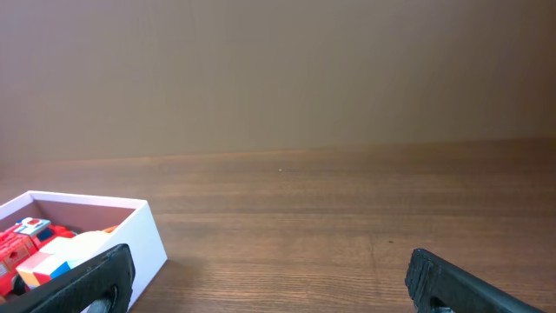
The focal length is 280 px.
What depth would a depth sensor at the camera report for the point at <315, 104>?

581 mm

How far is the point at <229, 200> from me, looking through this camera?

472 mm

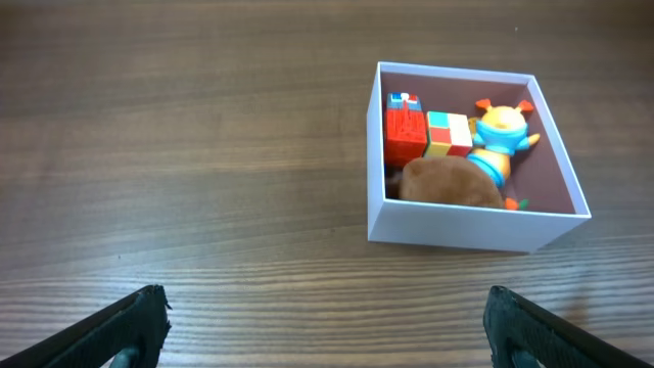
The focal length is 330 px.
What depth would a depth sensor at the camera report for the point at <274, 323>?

319 mm

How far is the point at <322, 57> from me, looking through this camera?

529 mm

